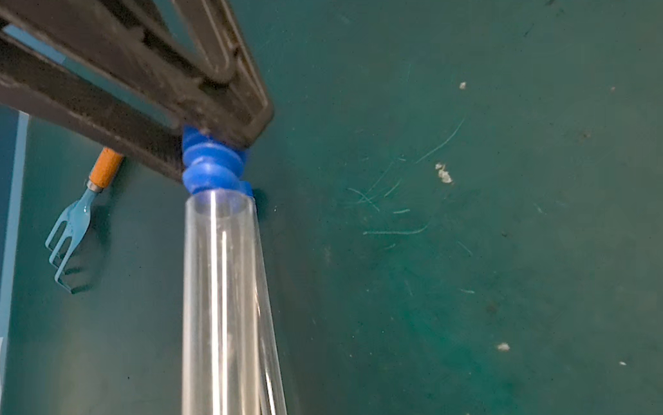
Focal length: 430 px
- Range to the point at (x=111, y=24)?
Options: 106 millimeters | 167 millimeters | 67 millimeters
- 67 millimeters
- Range to the point at (x=237, y=189)?
Options: 87 millimeters | 40 millimeters | 59 millimeters | 129 millimeters
- 87 millimeters
- Compute the norm of the vector from the point at (x=615, y=336) to the point at (x=433, y=158).
Options: 47 millimeters | 67 millimeters | 96 millimeters
- 96 millimeters
- Given the point at (x=94, y=372) and the point at (x=413, y=3), return the one closer to the camera.
Options: the point at (x=94, y=372) | the point at (x=413, y=3)
- the point at (x=413, y=3)
